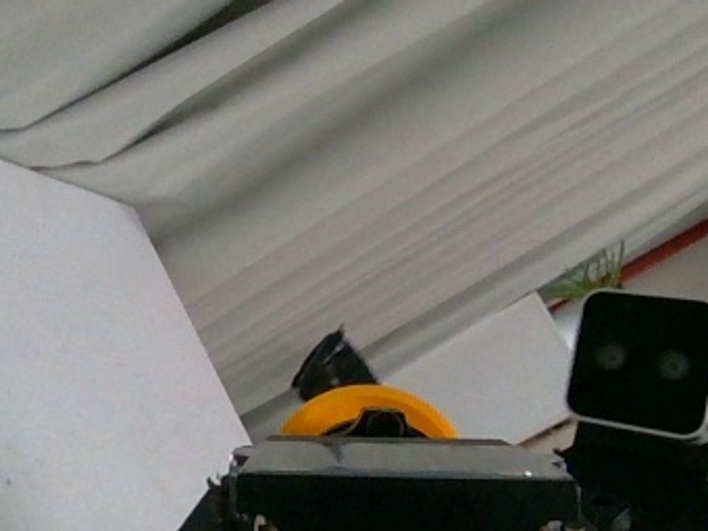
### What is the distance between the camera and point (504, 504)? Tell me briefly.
That's 7.8 centimetres.

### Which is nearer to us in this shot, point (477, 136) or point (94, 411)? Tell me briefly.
Should be point (94, 411).

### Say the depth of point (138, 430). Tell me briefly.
I'd estimate 71.5 centimetres.

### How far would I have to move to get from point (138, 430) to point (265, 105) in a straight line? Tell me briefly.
I'd say 32.9 centimetres.

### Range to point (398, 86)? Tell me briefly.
Roughly 92.8 centimetres.

